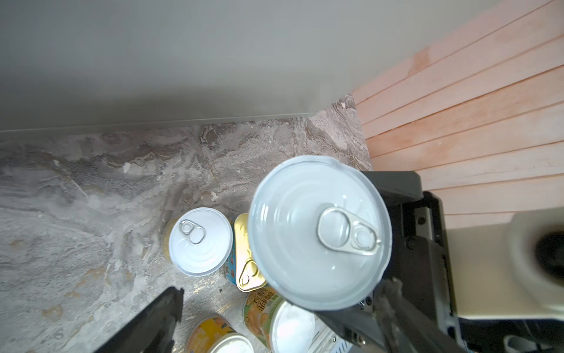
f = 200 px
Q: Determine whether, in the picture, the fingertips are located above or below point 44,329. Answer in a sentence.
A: In the picture, the fingertips are above point 44,329.
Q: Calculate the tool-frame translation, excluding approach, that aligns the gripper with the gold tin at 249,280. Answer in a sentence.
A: The gripper should go 1.4 inches to the left and 6.0 inches down.
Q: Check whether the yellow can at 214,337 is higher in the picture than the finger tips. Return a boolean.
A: False.
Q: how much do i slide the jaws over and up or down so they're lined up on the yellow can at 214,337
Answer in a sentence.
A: You point straight at the yellow can at 214,337 after moving 2.8 inches to the left and 6.8 inches down.
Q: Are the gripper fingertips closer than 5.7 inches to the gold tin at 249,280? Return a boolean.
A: false
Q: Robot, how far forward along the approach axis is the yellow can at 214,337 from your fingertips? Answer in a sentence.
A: Projected onto the approach axis, the distance from the fingertips to the yellow can at 214,337 comes to 2.9 inches.
